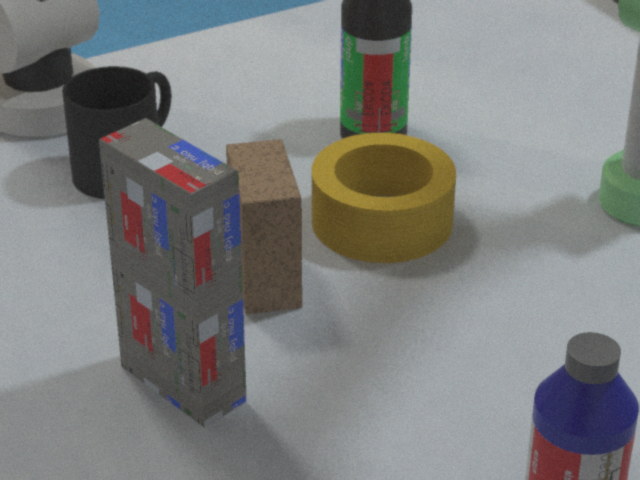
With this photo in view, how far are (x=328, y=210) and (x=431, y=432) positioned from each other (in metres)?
0.220

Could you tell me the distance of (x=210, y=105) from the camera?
1.301 meters

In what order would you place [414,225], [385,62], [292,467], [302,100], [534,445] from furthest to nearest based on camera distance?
[302,100] > [385,62] > [414,225] > [292,467] > [534,445]

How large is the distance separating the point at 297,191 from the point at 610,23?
0.548m

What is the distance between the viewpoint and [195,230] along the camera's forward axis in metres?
0.867

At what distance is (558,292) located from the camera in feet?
3.533

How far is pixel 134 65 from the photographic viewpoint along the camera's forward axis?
136.2 centimetres

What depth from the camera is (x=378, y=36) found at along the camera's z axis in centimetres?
117.8

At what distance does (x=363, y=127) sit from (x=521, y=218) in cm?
16.2

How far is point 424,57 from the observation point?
1376 millimetres

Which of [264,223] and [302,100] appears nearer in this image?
[264,223]

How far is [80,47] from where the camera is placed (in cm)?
267.8

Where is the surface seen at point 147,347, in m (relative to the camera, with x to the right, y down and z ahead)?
(-0.114, 0.071, 0.967)

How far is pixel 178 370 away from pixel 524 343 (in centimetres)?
24.8

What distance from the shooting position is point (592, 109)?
51.04 inches

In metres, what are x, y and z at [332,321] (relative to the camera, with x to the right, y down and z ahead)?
(0.009, 0.058, 1.048)

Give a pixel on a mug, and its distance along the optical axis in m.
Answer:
(104, 122), 1.136 m

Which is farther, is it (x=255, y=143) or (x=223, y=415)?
(x=255, y=143)
